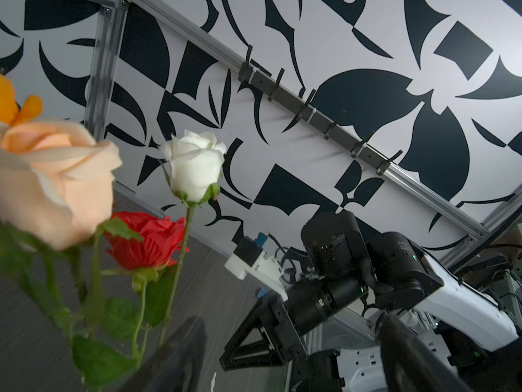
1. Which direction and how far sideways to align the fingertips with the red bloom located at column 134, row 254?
left by 14.3 cm
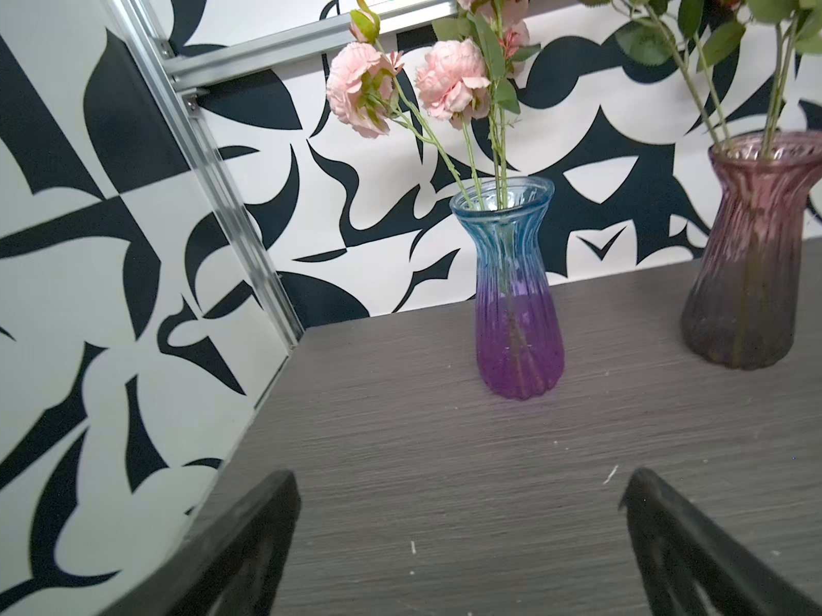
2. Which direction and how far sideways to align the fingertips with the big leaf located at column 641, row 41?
right by 18.5 cm
